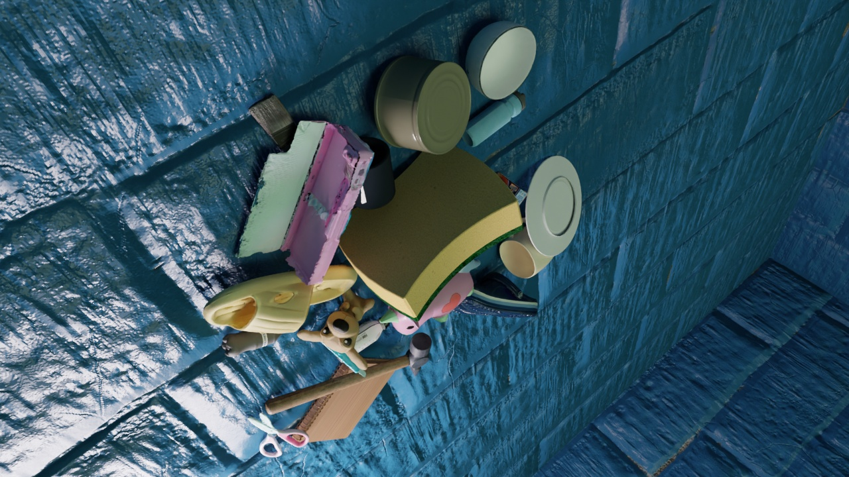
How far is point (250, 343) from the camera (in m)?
0.940
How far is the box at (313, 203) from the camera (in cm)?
81.1
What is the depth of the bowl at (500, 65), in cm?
90.9
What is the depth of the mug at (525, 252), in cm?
130.1
